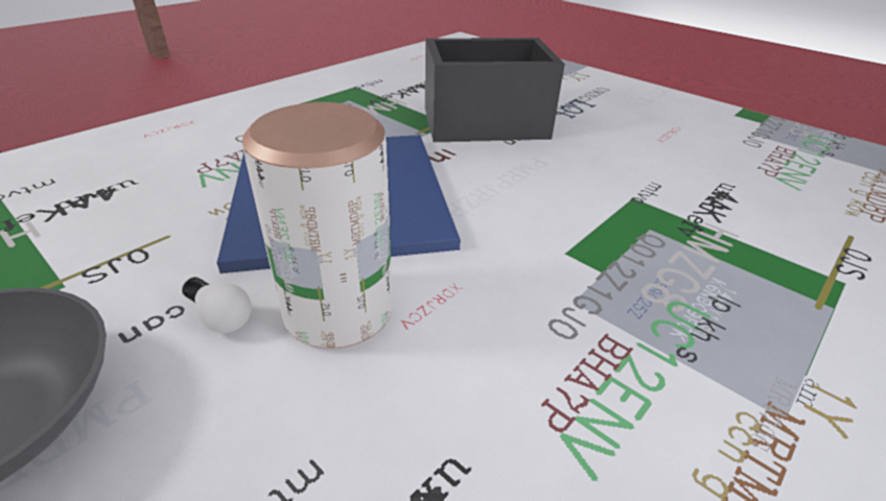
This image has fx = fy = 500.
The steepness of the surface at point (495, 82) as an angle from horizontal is 90°.
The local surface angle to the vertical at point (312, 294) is 0°.
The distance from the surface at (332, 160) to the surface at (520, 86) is 31.3cm.
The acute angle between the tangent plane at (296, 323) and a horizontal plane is 90°.
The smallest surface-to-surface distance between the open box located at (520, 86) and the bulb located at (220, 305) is 26.6cm.
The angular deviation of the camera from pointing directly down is 53°.
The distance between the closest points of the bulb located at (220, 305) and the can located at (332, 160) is 1.6cm.
